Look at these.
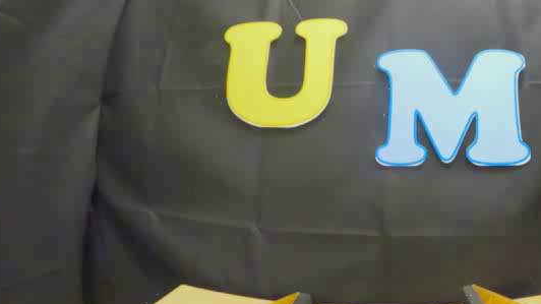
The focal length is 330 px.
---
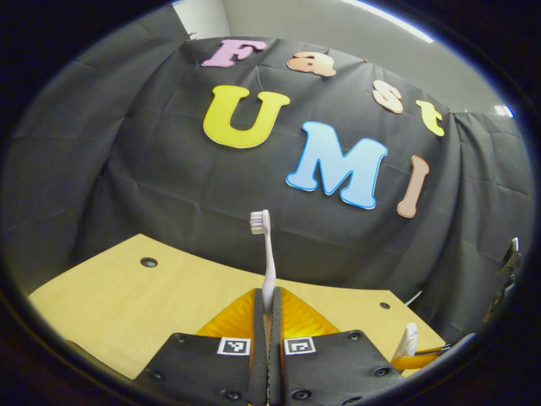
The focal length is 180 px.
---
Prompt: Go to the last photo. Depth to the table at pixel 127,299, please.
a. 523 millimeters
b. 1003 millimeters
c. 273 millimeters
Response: c.

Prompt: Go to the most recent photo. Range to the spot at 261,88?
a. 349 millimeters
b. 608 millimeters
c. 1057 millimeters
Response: b.

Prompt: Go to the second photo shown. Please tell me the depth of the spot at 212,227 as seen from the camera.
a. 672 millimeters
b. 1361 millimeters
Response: a.

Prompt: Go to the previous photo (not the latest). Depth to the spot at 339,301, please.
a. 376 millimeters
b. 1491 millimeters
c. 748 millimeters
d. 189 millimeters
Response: c.

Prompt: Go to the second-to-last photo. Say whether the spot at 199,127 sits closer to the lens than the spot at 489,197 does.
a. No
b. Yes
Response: a.

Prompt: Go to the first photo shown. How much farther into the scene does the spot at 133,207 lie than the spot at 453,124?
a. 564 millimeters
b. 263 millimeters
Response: b.

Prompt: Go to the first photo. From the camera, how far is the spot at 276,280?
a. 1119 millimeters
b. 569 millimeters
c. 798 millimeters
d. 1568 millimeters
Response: c.

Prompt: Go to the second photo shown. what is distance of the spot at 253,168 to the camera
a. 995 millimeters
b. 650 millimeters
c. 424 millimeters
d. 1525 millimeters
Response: b.

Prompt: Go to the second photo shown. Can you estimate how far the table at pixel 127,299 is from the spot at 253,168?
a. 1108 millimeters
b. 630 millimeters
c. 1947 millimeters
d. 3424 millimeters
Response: b.

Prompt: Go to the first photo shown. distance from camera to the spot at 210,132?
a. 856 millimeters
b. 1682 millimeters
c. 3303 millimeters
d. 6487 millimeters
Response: a.

